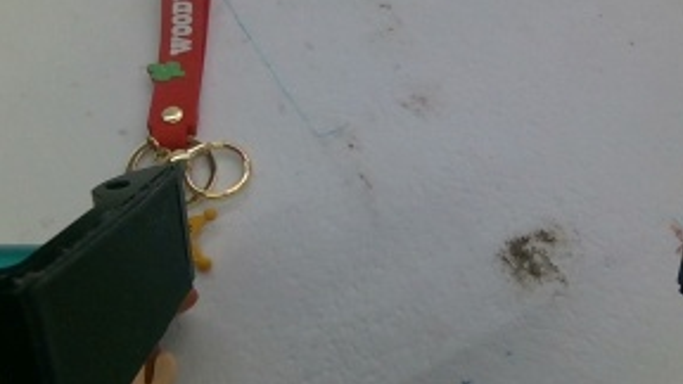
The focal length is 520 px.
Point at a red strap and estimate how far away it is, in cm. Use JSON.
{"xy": [176, 72], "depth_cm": 19.7}
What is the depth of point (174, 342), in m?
0.152
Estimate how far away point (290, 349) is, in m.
0.153
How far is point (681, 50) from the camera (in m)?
0.228
